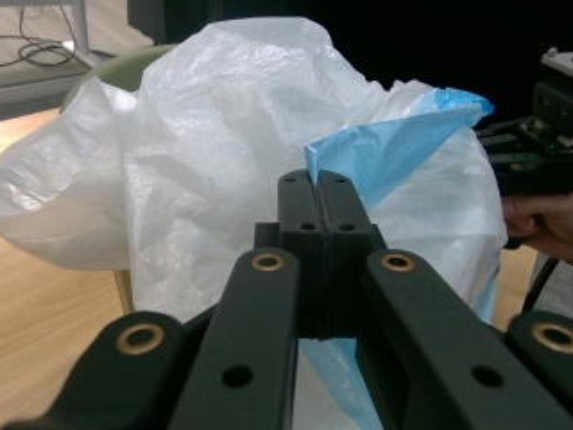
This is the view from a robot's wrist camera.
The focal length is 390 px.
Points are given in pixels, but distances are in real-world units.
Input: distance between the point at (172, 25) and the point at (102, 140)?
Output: 186.0 cm.
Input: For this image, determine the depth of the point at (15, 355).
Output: 27.5 cm.
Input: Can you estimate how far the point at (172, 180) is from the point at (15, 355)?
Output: 23.5 cm.
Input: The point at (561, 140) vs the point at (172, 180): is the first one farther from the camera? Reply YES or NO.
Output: YES.
